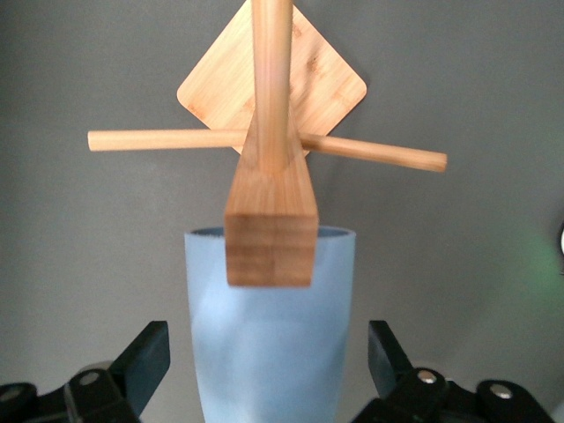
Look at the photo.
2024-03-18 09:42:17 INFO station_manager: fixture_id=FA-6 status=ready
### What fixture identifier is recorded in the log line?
FA-6

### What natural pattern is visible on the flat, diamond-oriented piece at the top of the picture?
Wood grain

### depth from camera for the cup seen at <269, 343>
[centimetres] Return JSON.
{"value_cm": 12.5}

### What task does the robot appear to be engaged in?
Apparently handling a cup near a wooden rack

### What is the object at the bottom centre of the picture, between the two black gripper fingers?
A light blue cup

